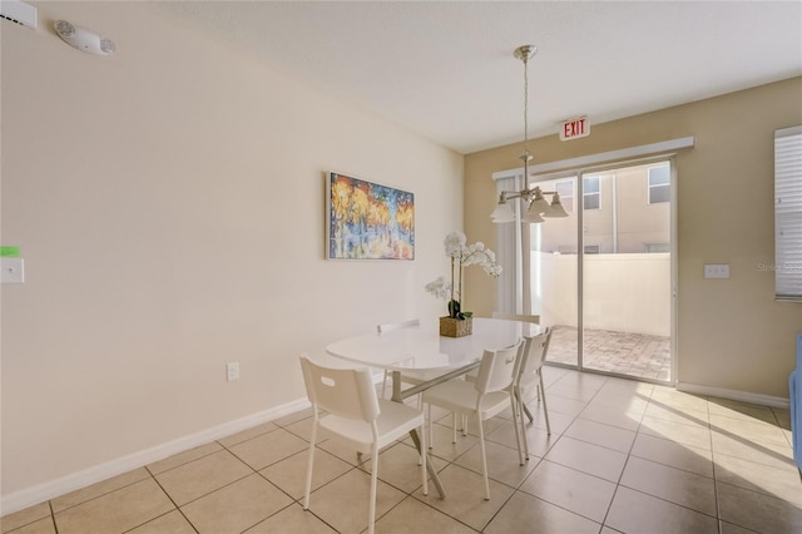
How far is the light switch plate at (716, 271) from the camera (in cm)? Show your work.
Edge pixels: (703, 271), (729, 271)
Physical size ≈ 23.2 cm
Size in pixels = 729 − 703 = 26 px
Focal length ≈ 350 px
Distance from the camera = focal length × physical size ÷ size in pixels = 350 × 23.2 ÷ 26 = 312.3 cm
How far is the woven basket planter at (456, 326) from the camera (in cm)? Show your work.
Edge pixels: (439, 326), (472, 328)
Physical size ≈ 22.5 cm
Size in pixels = √((472 − 439)² + (328 − 326)²) = 33 px
Distance from the camera = focal length × physical size ÷ size in pixels = 350 × 22.5 ÷ 33 = 238.6 cm
